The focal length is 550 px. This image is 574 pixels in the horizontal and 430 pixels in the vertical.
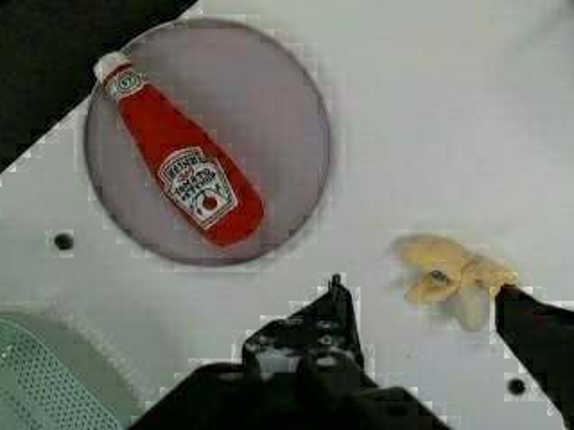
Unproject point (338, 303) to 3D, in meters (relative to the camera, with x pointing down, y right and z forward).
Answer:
(0.023, 0.013, 0.145)

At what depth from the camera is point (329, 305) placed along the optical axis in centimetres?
14.3

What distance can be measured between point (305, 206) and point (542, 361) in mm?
432

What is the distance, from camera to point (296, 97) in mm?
575

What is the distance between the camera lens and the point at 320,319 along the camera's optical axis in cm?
13.4

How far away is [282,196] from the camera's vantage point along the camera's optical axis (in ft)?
1.884

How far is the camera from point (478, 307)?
55.3 cm

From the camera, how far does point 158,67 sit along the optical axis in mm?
576

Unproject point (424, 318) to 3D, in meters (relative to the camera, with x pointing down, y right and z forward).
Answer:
(0.110, 0.146, 0.584)

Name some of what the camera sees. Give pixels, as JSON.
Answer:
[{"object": "banana", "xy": [445, 273]}]

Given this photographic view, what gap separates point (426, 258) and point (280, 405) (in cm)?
47.6

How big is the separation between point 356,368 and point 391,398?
21 millimetres

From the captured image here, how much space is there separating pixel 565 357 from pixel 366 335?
1.507ft

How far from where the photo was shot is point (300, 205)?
57.4cm

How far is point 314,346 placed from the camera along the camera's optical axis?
0.393 feet
